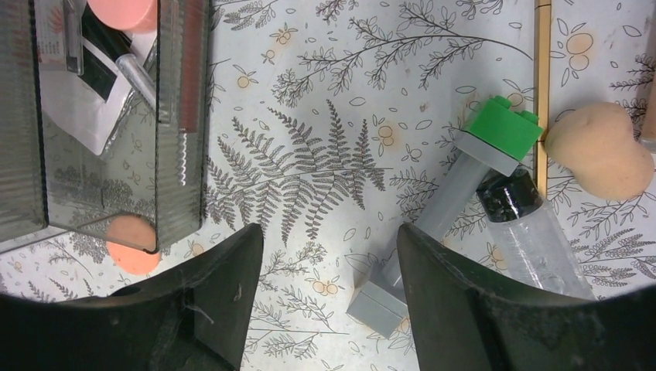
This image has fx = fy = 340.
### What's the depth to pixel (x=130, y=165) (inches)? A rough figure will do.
11 inches

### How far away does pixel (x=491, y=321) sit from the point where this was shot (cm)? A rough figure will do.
6 centimetres

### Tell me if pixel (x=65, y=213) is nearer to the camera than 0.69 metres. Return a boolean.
True

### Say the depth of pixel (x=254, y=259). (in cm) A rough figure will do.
14 centimetres

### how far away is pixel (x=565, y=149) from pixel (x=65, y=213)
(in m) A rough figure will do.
0.39 metres

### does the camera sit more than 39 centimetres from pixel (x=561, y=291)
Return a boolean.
False

